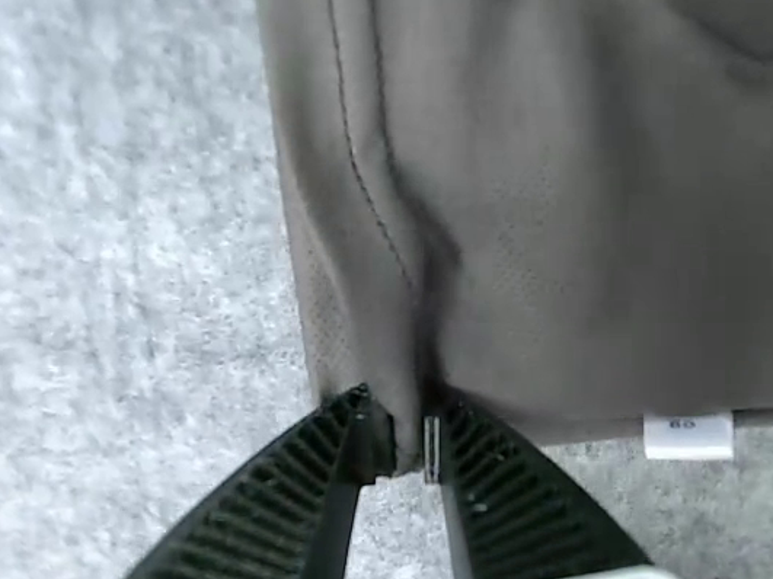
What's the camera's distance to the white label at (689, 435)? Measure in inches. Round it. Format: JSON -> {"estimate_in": 5}
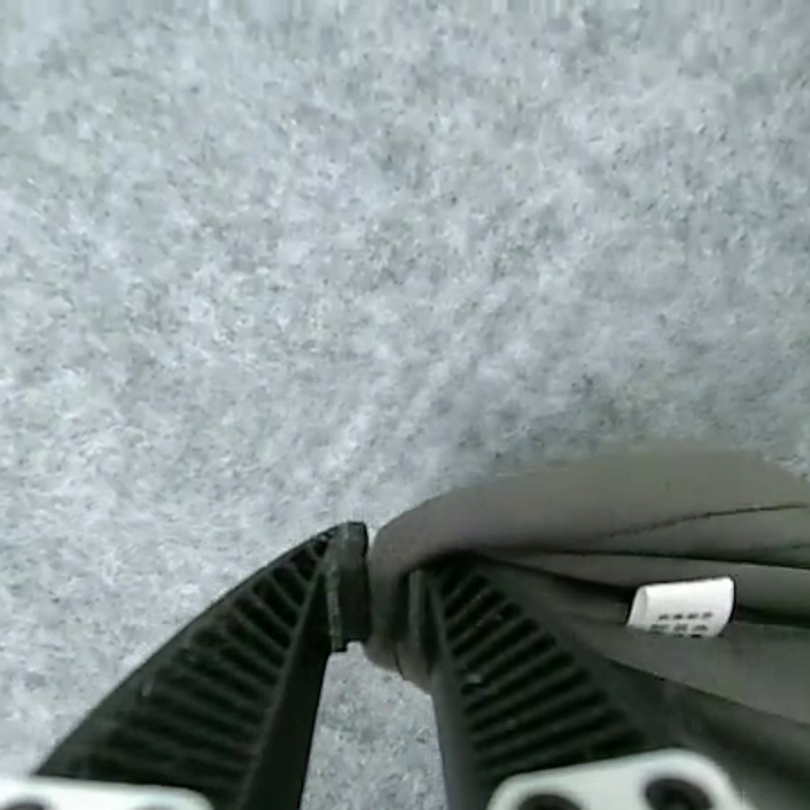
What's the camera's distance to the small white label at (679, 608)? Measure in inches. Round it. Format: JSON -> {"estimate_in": 6}
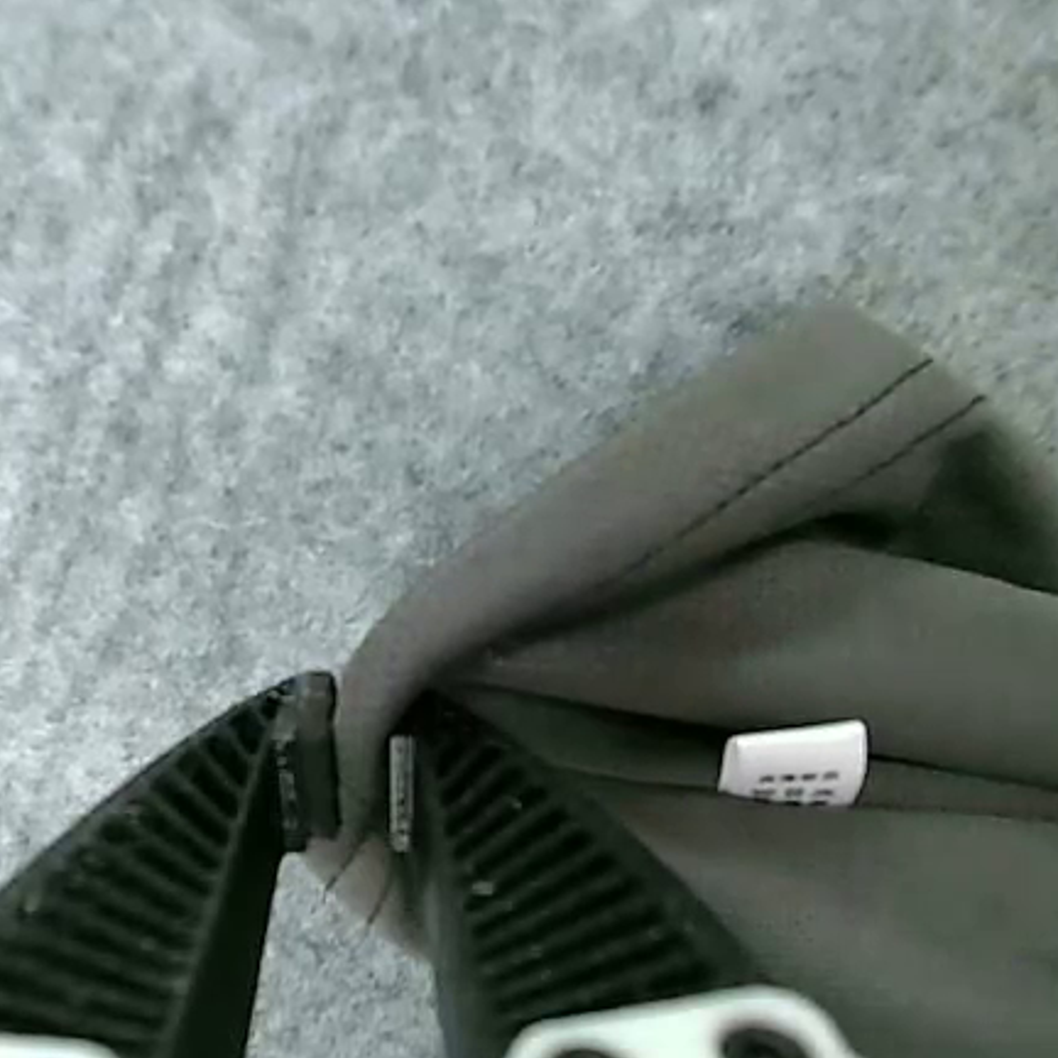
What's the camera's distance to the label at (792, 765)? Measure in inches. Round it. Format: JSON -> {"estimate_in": 6}
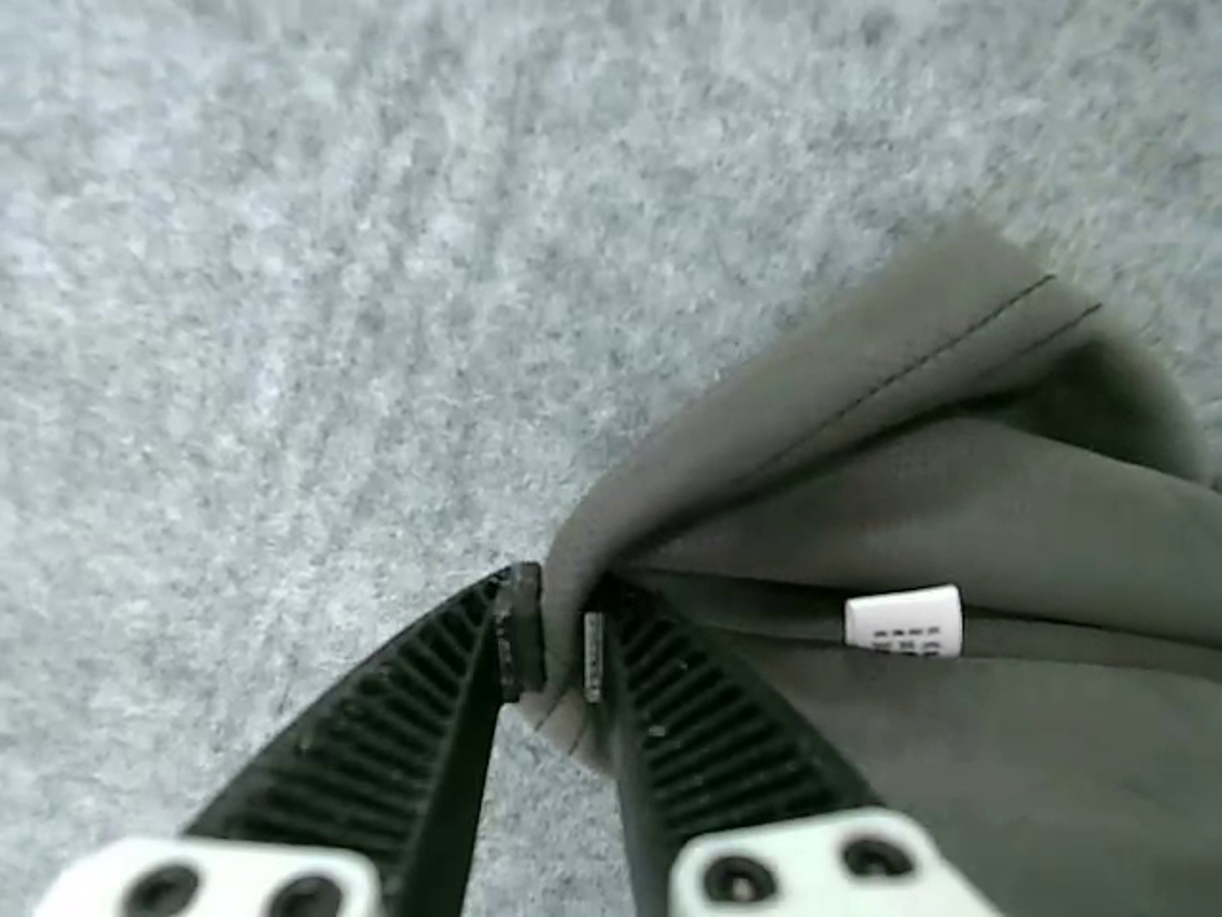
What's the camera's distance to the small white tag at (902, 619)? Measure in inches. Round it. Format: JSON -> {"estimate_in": 5}
